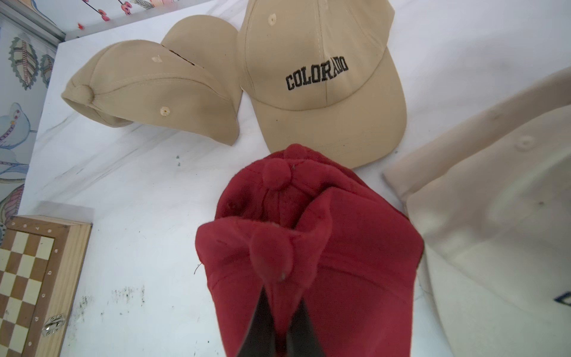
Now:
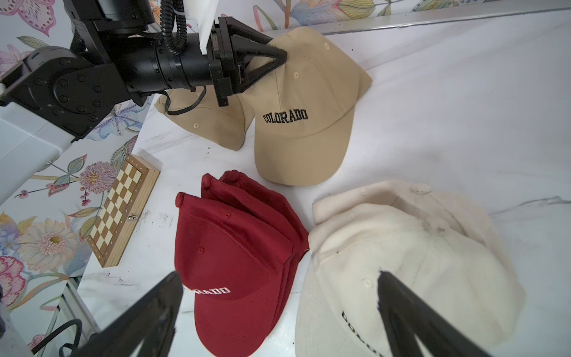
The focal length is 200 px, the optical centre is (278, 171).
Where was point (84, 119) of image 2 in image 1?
moved
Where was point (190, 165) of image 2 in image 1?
[152, 193]
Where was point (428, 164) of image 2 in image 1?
[500, 77]
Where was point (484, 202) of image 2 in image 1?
out of view
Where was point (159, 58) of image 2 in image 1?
moved
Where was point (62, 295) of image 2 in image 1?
out of view
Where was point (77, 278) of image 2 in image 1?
out of view
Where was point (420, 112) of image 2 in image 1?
[463, 27]
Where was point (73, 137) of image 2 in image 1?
moved
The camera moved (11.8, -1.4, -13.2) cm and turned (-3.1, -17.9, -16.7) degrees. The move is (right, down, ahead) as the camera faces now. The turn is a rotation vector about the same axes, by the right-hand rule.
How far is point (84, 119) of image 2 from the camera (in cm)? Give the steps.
In image 1: it moved, so can't triangulate
Depth by eye ≈ 19.4 cm
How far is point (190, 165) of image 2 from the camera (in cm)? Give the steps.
In image 1: (152, 193)
Lens distortion: small
Without the rotation = (152, 193) rotated by (3.1, 17.9, 16.7) degrees = (227, 156)
Shift in x = 227 - 190 = 37 px
Pixels from centre = 227 - 278 = -51 px
Depth = (focal length * move right - pixels from centre * move ahead) / shift = (200 * 11.8 - (-51) * (-13.2)) / 37 = (2360 - 673.2) / 37 = 1686.8 / 37 = 45.6 cm
